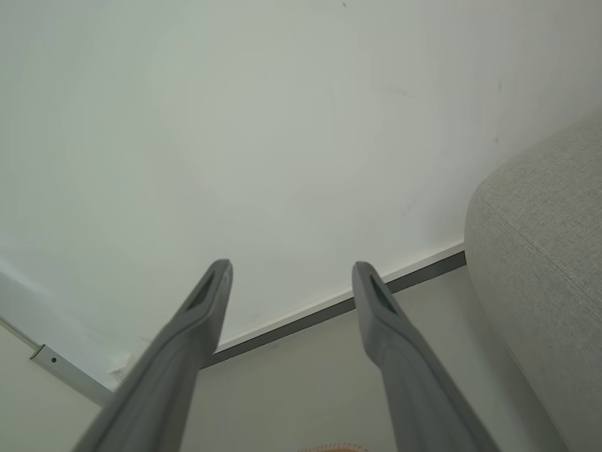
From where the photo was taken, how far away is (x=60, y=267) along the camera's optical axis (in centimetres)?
77.4

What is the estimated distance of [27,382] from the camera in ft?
2.223

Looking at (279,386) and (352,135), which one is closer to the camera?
(352,135)

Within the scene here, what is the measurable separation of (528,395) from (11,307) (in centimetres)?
129.8

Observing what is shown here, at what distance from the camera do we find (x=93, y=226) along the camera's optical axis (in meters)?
0.713

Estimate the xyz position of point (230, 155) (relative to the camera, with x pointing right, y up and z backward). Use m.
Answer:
(-0.146, 0.142, -0.625)

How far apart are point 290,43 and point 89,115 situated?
1.339 feet

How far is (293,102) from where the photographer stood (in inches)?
22.69

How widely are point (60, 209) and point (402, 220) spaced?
0.789 m

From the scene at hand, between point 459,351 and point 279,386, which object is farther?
point 279,386

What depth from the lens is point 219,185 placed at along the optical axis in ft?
2.150

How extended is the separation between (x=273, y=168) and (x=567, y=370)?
0.539 metres

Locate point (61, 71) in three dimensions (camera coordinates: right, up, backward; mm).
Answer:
(-442, 285, -555)

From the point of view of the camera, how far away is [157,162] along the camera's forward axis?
25.06 inches

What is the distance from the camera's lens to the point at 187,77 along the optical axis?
0.561 meters

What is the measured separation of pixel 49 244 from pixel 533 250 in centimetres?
97.3

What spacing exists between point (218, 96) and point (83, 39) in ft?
0.809

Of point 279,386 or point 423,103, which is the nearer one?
point 423,103

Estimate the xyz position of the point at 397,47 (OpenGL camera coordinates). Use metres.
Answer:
(0.159, 0.297, -0.530)

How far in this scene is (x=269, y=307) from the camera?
2.682 feet

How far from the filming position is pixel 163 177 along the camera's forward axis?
0.651 metres
